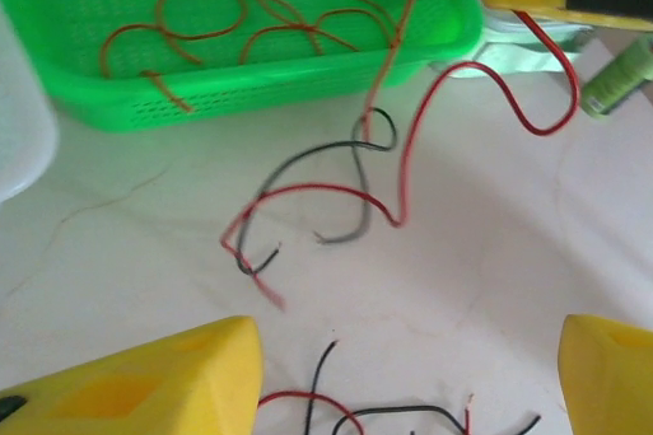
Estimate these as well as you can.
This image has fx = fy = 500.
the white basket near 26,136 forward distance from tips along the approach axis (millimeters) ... 147
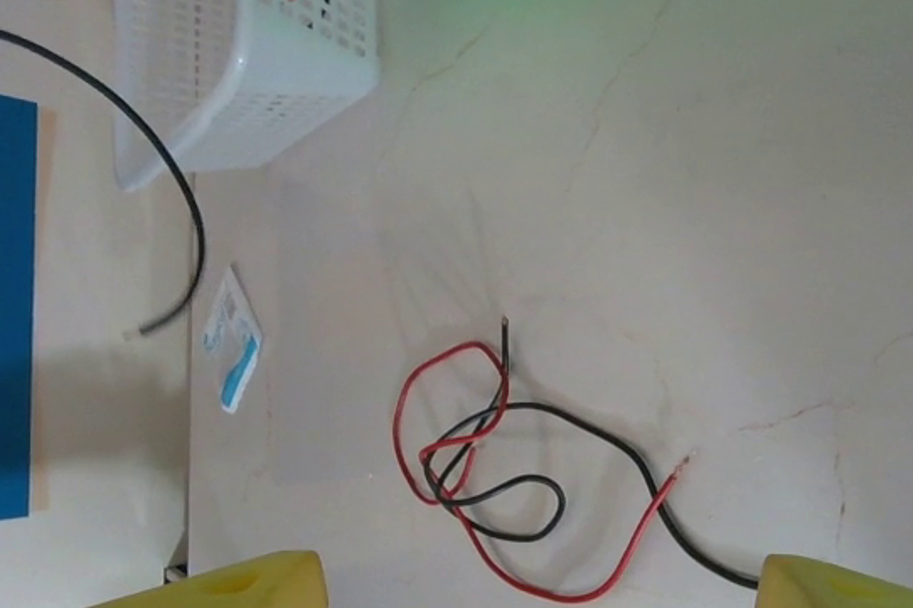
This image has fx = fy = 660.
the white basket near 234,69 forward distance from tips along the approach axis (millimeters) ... 296
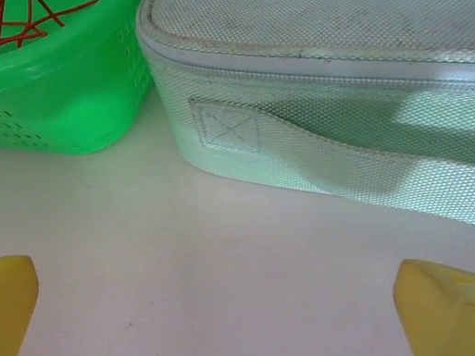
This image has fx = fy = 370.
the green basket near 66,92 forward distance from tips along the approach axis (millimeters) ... 89
